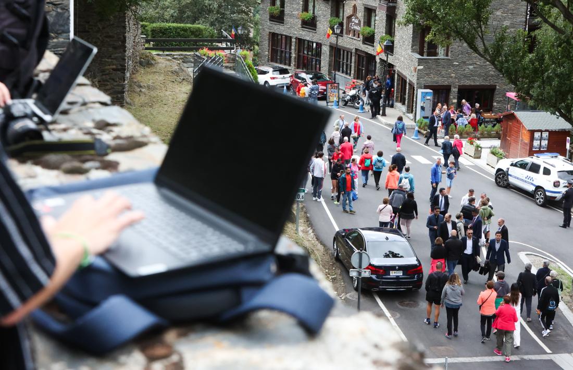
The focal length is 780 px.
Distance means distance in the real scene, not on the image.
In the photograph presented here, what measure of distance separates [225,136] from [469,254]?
16.8 metres

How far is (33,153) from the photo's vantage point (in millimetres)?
4031

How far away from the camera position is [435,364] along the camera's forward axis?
14805 mm

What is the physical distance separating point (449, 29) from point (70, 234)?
2192cm

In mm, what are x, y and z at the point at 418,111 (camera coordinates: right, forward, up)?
(6662, 39344, 3719)

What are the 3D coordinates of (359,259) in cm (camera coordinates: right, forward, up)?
(143, 1538, -146)

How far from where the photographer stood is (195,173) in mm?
2930

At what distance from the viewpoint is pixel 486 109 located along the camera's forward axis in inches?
1705

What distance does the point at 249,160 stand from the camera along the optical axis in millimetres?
2635

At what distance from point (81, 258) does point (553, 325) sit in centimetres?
1681

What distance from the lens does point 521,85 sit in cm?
2175

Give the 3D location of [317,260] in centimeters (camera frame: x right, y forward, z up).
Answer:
(76, 1912, -186)

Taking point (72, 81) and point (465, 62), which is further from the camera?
point (465, 62)

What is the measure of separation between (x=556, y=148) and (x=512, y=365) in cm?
1913

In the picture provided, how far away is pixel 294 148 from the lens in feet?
8.08

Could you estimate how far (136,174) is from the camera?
328cm

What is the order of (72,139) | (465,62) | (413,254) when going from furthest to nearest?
(465,62) > (413,254) > (72,139)

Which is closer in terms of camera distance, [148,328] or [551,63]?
[148,328]

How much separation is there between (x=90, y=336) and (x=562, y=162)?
26.6 meters

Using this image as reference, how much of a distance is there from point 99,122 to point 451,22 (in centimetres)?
1903

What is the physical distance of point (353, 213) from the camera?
23672 mm

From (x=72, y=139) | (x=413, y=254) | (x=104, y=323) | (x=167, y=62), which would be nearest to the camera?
(x=104, y=323)
